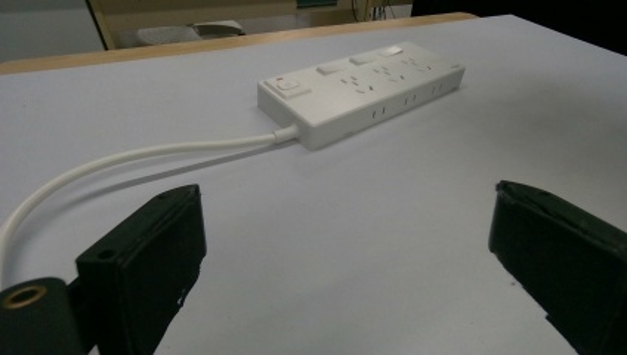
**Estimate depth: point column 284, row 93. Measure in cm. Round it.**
28 centimeters

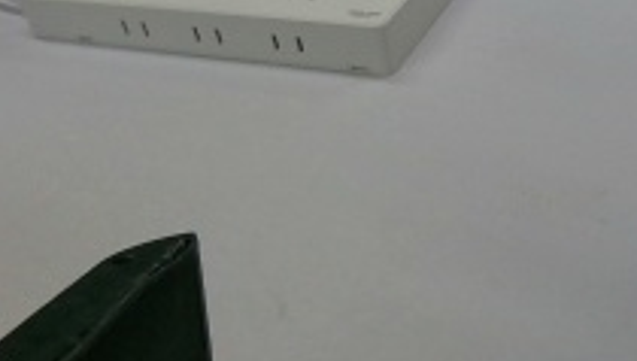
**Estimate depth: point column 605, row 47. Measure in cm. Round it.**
27 centimeters

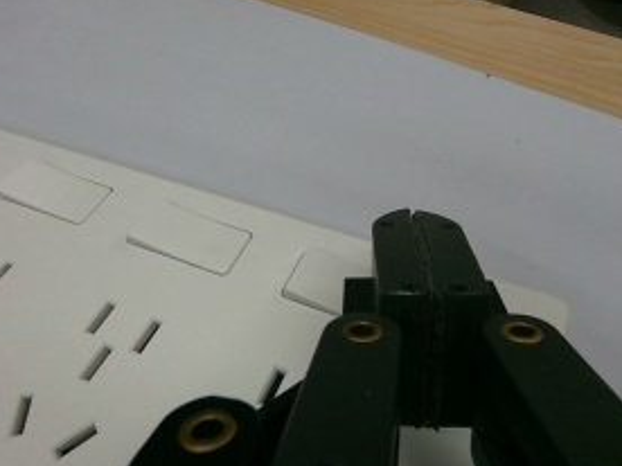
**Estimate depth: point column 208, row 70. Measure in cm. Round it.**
22 centimeters

